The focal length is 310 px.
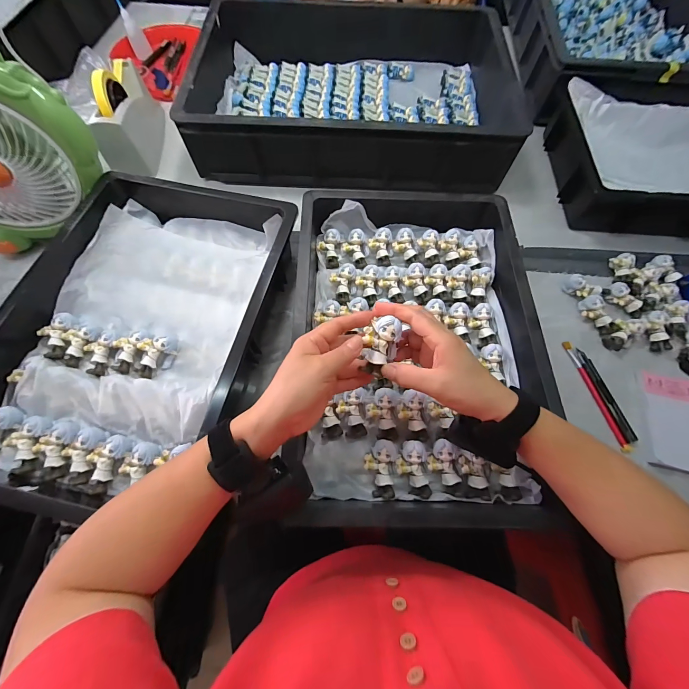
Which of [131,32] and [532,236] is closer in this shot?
[532,236]

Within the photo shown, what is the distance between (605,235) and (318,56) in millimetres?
749

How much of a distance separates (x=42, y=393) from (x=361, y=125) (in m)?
0.60

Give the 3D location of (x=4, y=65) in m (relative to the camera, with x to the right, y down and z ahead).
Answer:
(-0.393, -0.323, 0.357)

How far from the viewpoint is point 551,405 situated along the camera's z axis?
13.70 inches

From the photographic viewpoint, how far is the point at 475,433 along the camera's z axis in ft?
1.11

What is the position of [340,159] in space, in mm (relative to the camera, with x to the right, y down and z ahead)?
(-8, -332, 554)

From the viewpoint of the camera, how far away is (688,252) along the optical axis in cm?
49.3

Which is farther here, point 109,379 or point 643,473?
point 109,379

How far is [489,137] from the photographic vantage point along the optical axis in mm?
502

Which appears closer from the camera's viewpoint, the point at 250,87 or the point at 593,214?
the point at 593,214

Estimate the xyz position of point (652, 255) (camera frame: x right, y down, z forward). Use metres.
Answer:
(0.521, -0.150, 0.522)

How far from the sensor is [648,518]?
260mm

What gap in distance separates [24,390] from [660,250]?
97.8cm

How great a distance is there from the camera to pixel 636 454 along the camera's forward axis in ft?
1.31

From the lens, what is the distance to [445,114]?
25.60 inches

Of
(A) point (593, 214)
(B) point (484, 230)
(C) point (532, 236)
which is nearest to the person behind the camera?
(B) point (484, 230)

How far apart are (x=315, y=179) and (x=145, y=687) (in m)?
0.66

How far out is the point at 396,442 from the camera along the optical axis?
394 mm

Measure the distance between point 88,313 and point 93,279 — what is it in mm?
53

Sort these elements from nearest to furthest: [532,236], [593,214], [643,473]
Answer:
1. [643,473]
2. [593,214]
3. [532,236]

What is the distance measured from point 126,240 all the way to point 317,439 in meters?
0.43

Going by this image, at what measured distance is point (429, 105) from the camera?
0.66 metres
